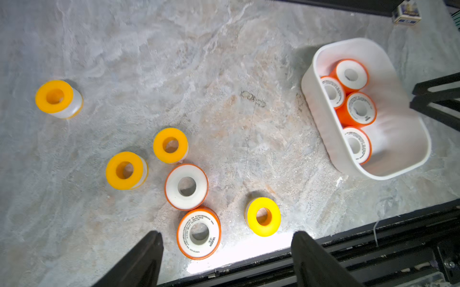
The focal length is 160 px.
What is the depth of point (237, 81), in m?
0.345
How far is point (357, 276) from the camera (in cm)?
27.9
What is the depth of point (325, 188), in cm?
31.0
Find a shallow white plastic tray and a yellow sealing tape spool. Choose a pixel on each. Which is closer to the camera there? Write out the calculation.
Shallow white plastic tray: pixel (398, 135), depth ≈ 33.7 cm
Yellow sealing tape spool: pixel (266, 228), depth ≈ 27.1 cm
Comparison: 27.1 < 33.7
Answer: yellow sealing tape spool
